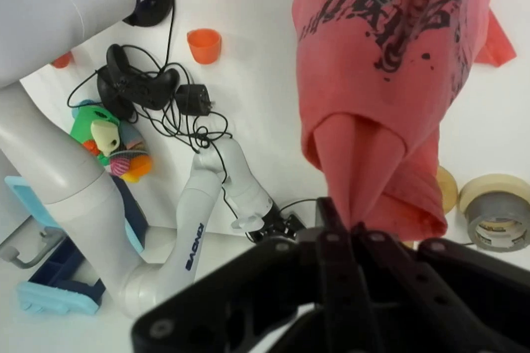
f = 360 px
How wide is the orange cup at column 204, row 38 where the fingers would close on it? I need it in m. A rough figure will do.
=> 0.05
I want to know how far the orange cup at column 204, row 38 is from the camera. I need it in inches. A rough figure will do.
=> 26
